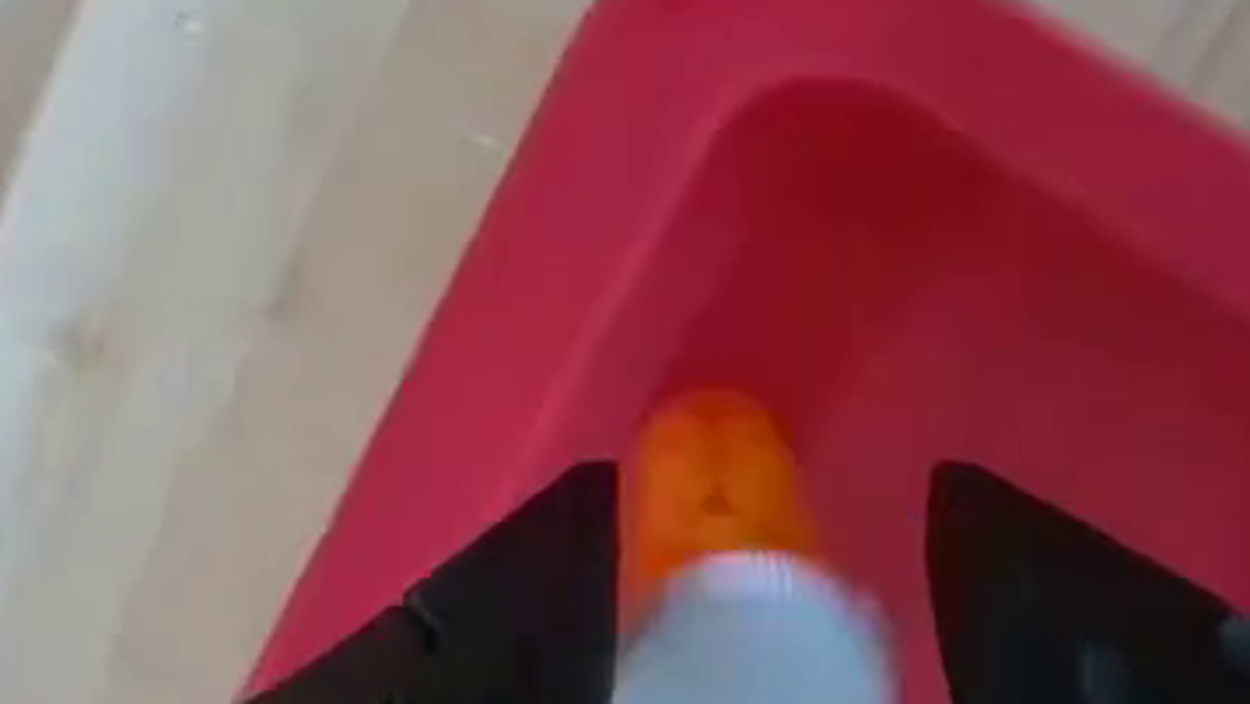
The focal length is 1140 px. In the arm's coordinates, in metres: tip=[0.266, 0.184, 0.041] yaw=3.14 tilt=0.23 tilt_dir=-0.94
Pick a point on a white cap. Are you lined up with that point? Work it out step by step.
White cap: at (754, 702)
Spot straight below the gripper: (795, 519)
Offset right in the picture: about -0.003 m
Offset up in the picture: about -0.011 m
Picture right, in the arm's axes = (cos(yaw), sin(yaw)) = (cos(3.14), sin(3.14)) = (-1.000, 0.002)
Picture up, in the arm's axes = (-sin(yaw), cos(yaw)) = (-0.002, -1.000)
Move = offset right * picture right + offset up * picture up = -0.003 * (-1.000, 0.002) + (-0.011) * (-0.002, -1.000) = (0.003, 0.011) m
Goal = tip + move = (0.266, 0.184) + (0.003, 0.011) = (0.269, 0.195) m
Distance to move = sqrt(0.003^2 + 0.011^2) = 0.011 m
Lined up (within 0.02 m)? 0.011 < 0.02, so yes
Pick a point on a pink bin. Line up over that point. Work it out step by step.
Pink bin: at (964, 117)
Spot straight below the gripper: (795, 519)
Offset right in the picture: about 0.019 m
Offset up in the picture: about 0.039 m
Picture right, in the arm's axes = (cos(yaw), sin(yaw)) = (cos(3.14), sin(3.14)) = (-1.000, 0.002)
Picture up, in the arm's axes = (-sin(yaw), cos(yaw)) = (-0.002, -1.000)
Move = offset right * picture right + offset up * picture up = 0.019 * (-1.000, 0.002) + 0.039 * (-0.002, -1.000) = (-0.019, -0.039) m
Goal = tip + move = (0.266, 0.184) + (-0.019, -0.039) = (0.247, 0.145) m
Distance to move = sqrt((-0.019)^2 + (-0.039)^2) = 0.043 m
Lined up before moving (within 0.02 m)? 0.043 >= 0.02, so no
